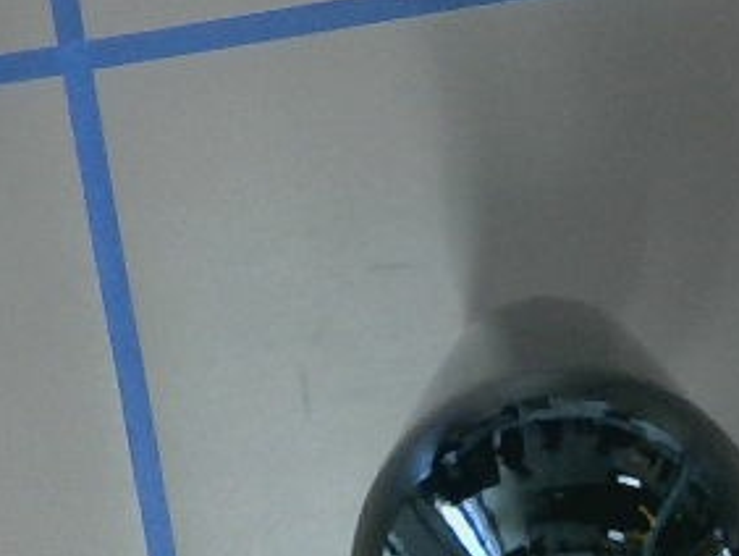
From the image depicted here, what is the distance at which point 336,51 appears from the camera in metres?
0.41

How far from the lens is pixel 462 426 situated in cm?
20.3

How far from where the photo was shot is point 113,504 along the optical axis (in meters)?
0.43

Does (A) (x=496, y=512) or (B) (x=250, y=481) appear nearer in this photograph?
(A) (x=496, y=512)

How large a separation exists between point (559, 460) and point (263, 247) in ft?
0.79

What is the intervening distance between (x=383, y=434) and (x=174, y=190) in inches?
4.31

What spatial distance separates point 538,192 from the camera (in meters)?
0.41

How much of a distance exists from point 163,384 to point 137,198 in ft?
0.21

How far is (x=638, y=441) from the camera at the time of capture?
19.4cm

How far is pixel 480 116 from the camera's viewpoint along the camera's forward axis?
406mm

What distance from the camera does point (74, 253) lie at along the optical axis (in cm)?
42.9

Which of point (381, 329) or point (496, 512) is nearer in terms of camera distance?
point (496, 512)

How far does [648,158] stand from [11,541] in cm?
25.9

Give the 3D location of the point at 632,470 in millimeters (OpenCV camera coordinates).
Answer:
(42, 31, 190)

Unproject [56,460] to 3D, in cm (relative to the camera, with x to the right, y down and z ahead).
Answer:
(-10.9, 6.4, 43.5)

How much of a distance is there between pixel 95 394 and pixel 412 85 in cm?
15.3

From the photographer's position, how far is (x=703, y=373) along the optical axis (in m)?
0.40

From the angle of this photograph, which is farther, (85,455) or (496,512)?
(85,455)

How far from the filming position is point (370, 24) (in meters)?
0.41

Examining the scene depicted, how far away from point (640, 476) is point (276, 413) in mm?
245

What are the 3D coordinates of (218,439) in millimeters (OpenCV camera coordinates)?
(-52, 56, 426)
